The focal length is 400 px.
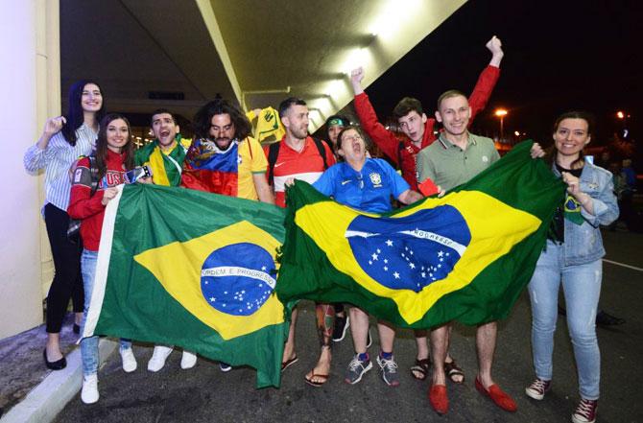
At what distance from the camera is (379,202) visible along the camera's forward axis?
3160 mm

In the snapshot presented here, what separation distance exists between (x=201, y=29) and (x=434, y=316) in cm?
767

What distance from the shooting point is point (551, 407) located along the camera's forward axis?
2852 mm

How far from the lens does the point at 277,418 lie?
2738 millimetres

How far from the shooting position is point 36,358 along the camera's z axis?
3291 mm

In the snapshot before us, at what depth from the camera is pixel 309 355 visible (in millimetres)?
3742

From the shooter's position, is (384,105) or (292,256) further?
(384,105)

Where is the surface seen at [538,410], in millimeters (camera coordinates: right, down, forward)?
(1528, 1397, 2814)

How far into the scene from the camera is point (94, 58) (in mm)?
11039

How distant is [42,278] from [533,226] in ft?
15.3

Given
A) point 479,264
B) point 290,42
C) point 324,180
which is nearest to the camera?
point 479,264

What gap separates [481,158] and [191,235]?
2.28 metres

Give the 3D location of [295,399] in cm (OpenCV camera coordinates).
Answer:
(-20, 140, 298)

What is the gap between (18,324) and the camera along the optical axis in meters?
3.79

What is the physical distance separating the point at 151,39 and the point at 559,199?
9.44m

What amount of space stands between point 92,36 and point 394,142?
8.75 meters

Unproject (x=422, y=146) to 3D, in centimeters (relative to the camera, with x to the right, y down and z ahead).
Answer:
(94, -61, 373)

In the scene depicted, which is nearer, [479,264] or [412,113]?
[479,264]

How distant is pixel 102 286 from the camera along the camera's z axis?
9.18 ft

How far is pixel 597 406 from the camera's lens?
2.80 meters

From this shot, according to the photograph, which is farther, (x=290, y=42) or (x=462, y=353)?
(x=290, y=42)

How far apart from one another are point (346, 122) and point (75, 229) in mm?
2924

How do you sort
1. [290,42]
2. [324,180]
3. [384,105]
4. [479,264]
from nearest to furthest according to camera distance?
[479,264] → [324,180] → [290,42] → [384,105]
